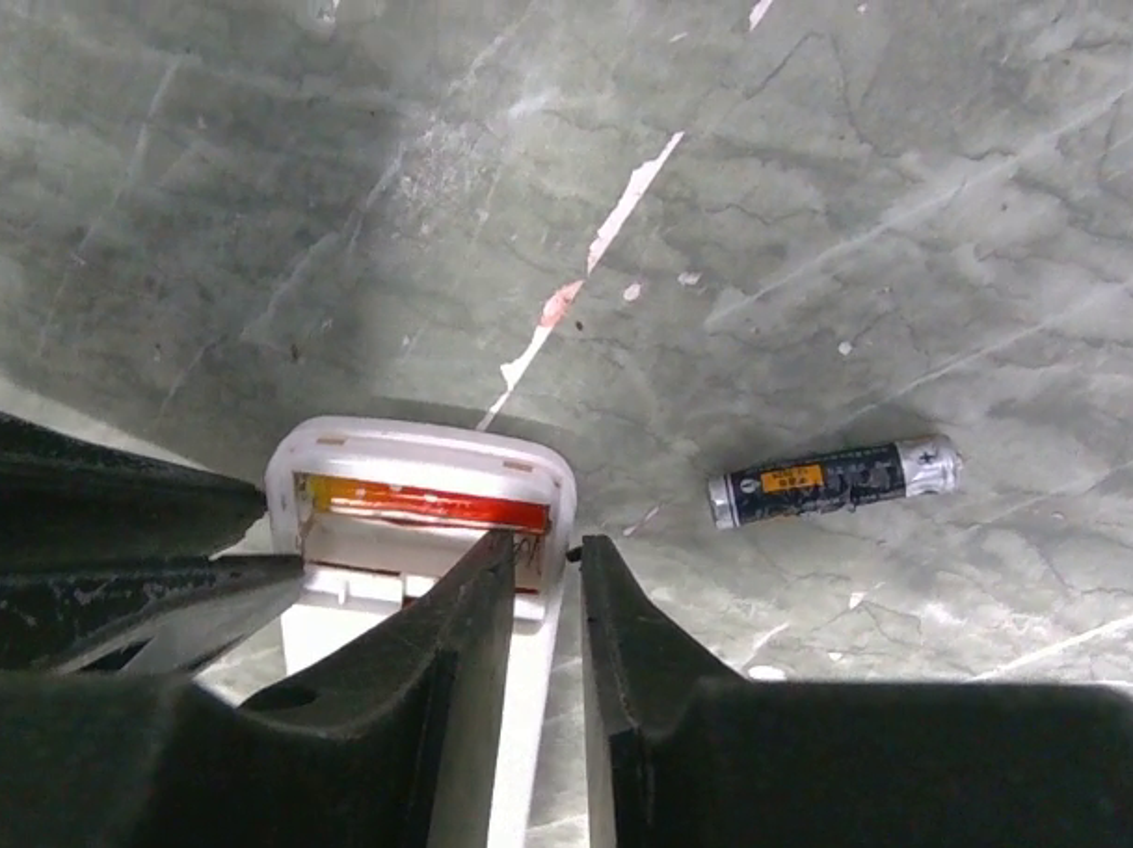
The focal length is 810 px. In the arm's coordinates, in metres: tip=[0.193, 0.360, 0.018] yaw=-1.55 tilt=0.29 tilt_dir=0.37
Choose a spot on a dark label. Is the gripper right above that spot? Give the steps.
Dark label: at (847, 478)
Spot straight below the gripper: (543, 542)
Error right in the picture ≈ 0.052 m
Error up in the picture ≈ 0.017 m
Picture right, in the arm's axes = (cos(yaw), sin(yaw)) = (cos(-1.55), sin(-1.55)) = (0.021, -1.000)
Picture up, in the arm's axes = (-sin(yaw), cos(yaw)) = (1.000, 0.021)
Move = error right · picture right + error up · picture up = 0.052 · (0.021, -1.000) + 0.017 · (1.000, 0.021) = (0.018, -0.052) m
Target = tip + move = (0.193, 0.360) + (0.018, -0.052) = (0.211, 0.308) m
Distance to move = √(0.018² + (-0.052)²) = 0.055 m
Lined up (within 0.02 m)? 0.055 ≥ 0.02, so no
